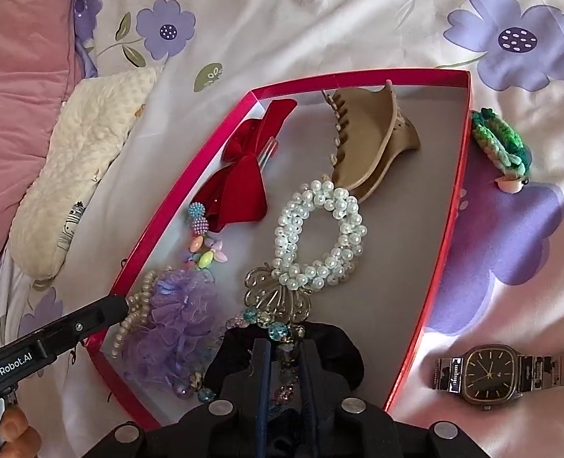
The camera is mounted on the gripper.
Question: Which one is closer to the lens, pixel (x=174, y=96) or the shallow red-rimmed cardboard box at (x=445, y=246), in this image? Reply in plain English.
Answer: The shallow red-rimmed cardboard box at (x=445, y=246) sits closer.

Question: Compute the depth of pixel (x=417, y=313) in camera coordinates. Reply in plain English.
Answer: 0.118 meters from the camera.

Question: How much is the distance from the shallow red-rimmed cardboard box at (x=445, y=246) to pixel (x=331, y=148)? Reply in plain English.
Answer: Just about 0.127 meters.

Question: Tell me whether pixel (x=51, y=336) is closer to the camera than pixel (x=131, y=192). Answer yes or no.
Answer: Yes.

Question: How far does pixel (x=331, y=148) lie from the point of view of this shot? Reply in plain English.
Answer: 0.216 meters, roughly.

